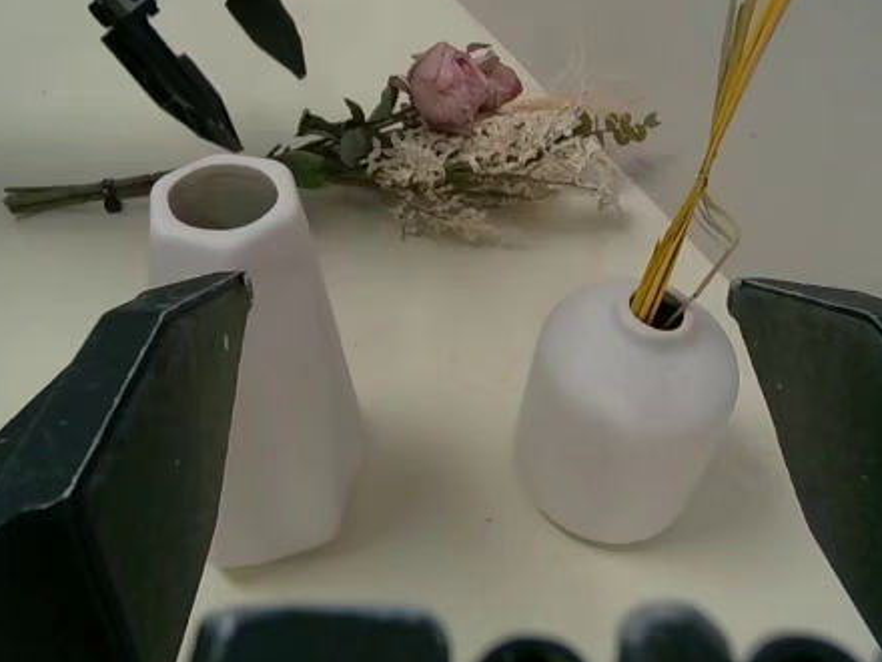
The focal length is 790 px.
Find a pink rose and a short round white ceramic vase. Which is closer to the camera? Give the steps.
Pink rose: pixel (448, 83), depth ≈ 39.4 cm
Short round white ceramic vase: pixel (630, 400), depth ≈ 25.6 cm
Comparison: 25.6 < 39.4
Answer: short round white ceramic vase
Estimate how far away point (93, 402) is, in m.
0.065
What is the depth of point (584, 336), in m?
0.272
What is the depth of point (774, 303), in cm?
9.4
